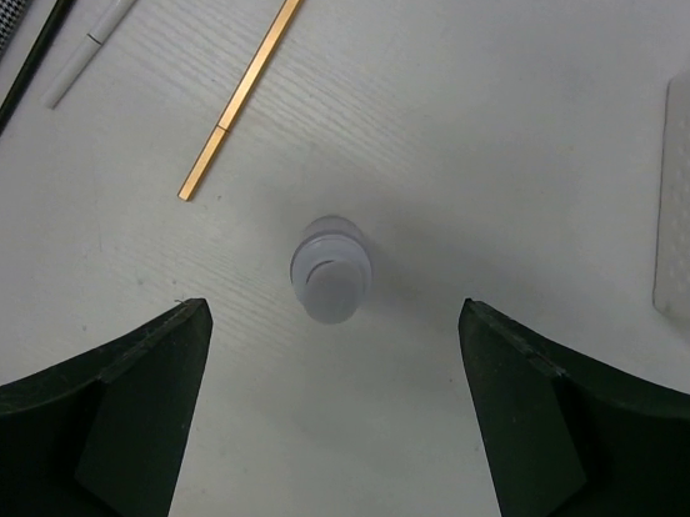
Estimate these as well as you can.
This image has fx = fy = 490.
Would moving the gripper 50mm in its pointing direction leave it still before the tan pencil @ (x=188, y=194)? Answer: Yes.
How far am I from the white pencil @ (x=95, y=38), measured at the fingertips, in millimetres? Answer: ~179mm.
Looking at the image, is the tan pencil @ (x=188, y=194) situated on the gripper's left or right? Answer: Left.
